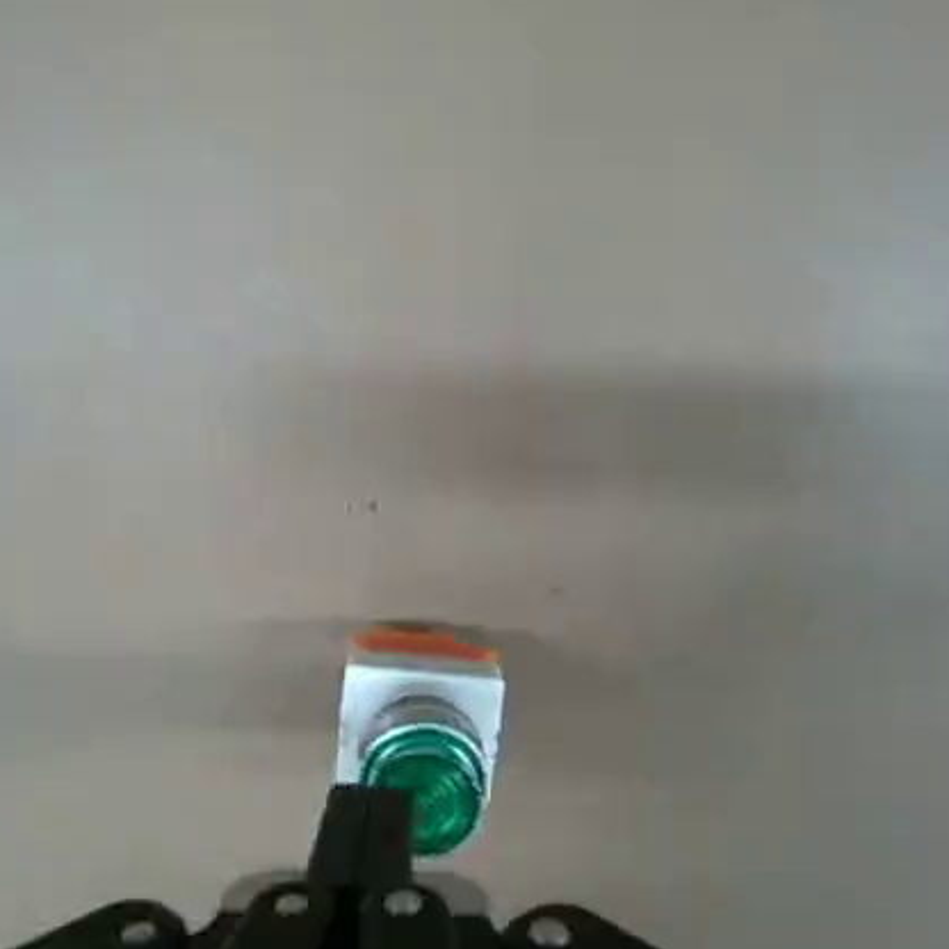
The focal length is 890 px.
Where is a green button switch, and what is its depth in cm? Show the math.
Location: (430, 760)
Edges: (394, 730), (471, 834)
Span in pixels = √((471 - 394)² + (834 - 730)²) = 129 px
Real span ≈ 2.5 cm
Distance = focal length × real span / span in pixels = 890 × 2.5 / 129 = 17.2 cm
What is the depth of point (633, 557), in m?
0.241
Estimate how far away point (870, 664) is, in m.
0.249
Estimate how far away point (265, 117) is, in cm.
21.6
